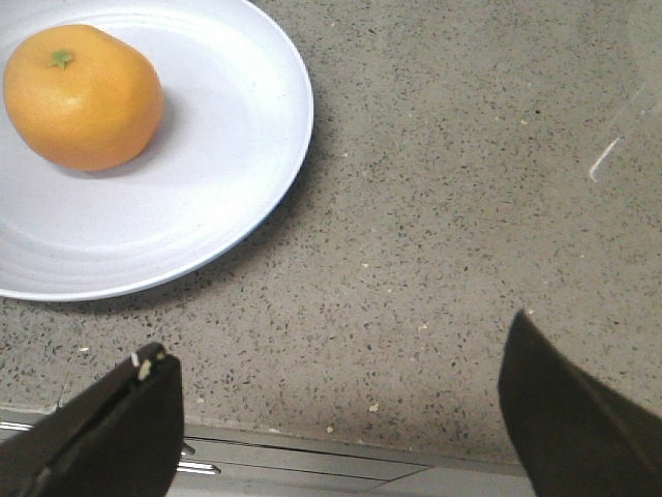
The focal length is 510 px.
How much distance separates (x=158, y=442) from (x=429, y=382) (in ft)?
0.548

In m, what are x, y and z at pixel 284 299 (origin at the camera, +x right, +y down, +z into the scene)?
(-0.022, 0.032, 0.260)

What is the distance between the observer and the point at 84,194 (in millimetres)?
281

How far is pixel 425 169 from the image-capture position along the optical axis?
306mm

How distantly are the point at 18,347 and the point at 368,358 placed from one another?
0.166 meters

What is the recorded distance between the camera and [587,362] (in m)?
0.256

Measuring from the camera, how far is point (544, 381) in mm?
93

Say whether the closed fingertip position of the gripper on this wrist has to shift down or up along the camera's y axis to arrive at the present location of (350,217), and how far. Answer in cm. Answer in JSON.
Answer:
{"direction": "up", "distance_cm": 4.2}

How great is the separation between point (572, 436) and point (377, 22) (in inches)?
13.35

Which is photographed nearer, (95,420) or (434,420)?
(95,420)

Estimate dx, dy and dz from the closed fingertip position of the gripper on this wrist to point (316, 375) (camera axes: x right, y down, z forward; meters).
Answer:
(-0.009, 0.034, 0.126)

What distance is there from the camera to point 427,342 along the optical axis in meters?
0.254

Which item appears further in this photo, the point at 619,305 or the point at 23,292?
the point at 619,305

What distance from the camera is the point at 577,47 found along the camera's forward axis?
36.9 centimetres

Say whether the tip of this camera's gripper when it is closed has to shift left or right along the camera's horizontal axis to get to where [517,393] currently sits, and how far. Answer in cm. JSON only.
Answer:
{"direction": "right", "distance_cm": 3.6}

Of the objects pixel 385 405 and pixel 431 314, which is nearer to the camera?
pixel 385 405

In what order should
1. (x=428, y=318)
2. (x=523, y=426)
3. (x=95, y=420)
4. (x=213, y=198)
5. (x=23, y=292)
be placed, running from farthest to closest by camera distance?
(x=213, y=198) → (x=428, y=318) → (x=23, y=292) → (x=523, y=426) → (x=95, y=420)

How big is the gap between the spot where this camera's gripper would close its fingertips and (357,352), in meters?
0.135

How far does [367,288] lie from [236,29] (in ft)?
0.610

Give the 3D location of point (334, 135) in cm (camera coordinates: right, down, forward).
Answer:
(0.4, -6.3, 31.5)

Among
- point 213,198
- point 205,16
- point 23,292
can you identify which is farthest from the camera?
point 205,16

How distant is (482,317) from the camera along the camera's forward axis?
26.3cm

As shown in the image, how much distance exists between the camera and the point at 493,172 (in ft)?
1.013

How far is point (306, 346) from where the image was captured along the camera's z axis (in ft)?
0.818

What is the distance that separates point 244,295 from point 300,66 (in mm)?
136

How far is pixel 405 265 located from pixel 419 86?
134 mm

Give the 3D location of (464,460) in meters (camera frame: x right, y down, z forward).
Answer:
(0.061, 0.100, 0.230)
